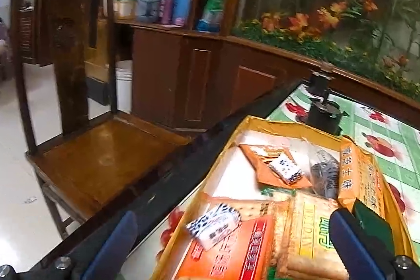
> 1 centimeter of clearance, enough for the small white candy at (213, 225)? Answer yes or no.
no
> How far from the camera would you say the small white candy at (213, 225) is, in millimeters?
158
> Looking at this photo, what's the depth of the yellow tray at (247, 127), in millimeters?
326
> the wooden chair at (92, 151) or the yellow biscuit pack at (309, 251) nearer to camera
yellow biscuit pack
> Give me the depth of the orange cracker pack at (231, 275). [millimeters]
135
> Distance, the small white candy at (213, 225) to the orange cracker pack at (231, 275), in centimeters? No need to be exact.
4
